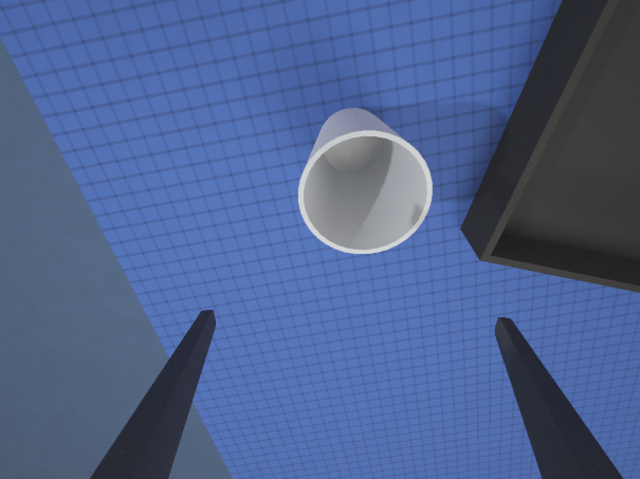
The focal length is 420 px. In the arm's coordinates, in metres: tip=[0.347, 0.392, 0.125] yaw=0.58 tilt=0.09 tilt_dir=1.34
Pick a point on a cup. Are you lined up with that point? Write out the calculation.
Cup: at (363, 185)
Going straight down, the gripper lands at: (335, 146)
Offset right in the image ≈ 0.022 m
Offset up in the image ≈ -0.024 m
Image right, in the arm's axes = (cos(yaw), sin(yaw)) = (cos(0.58), sin(0.58)) = (0.836, 0.548)
Image up, in the arm's axes = (-sin(yaw), cos(yaw)) = (-0.548, 0.836)
Move = offset right * image right + offset up * image up = 0.022 * (0.836, 0.548) + (-0.024) * (-0.548, 0.836) = (0.032, -0.008) m
Goal = tip + move = (0.347, 0.392) + (0.032, -0.008) = (0.379, 0.384) m
Length of the move = sqrt(0.032^2 + (-0.008)^2) = 0.033 m
Lined up (within 0.02 m)? 0.033 >= 0.02, so no
